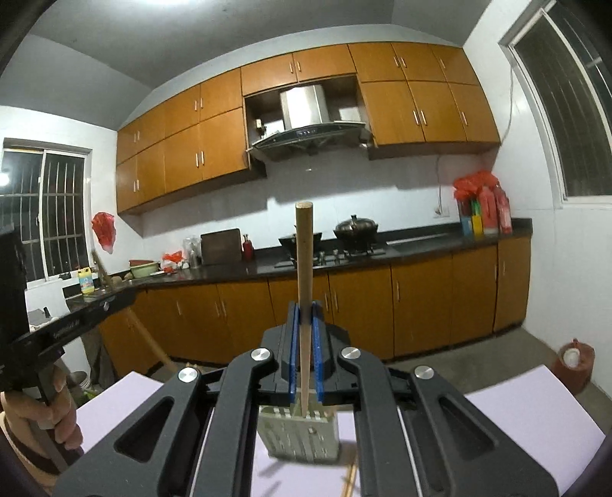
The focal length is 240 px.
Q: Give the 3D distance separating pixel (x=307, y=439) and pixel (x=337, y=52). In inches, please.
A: 86.5
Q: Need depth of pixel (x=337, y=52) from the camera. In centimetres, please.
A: 140.2
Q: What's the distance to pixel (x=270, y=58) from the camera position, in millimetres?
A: 1486
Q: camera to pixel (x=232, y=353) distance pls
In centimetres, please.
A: 159.8
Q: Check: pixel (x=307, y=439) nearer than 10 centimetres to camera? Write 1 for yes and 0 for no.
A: 0
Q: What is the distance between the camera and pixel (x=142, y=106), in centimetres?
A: 178.9
